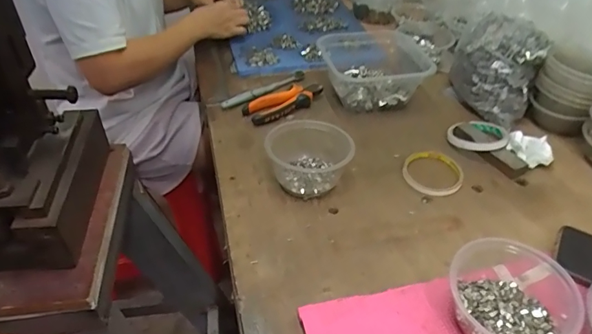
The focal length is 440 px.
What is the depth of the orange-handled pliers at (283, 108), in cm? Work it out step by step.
Opposite edges: (243, 115), (322, 91)
Actual size parallel to the image plane: about 14.0 cm
Size in pixels = sqrt((322 - 243)^2 + (115 - 91)^2) = 83 px
Depth = focal length * actual size / size in pixels = 440 * 14.0 / 83 = 74.2 cm
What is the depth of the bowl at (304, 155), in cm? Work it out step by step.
Opposite edges: (264, 149), (355, 149)
Actual size parallel to the image plane: about 12.3 cm
Size in pixels = 355 - 264 = 91 px
Depth = focal length * actual size / size in pixels = 440 * 12.3 / 91 = 59.5 cm
